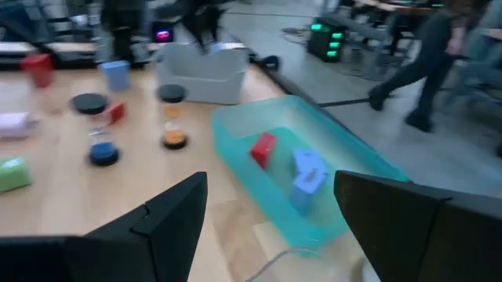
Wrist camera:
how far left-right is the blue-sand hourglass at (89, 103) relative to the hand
8.6 inches left
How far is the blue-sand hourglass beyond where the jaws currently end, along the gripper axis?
9.0 inches
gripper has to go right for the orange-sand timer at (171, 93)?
No
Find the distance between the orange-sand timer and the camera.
15.0 inches
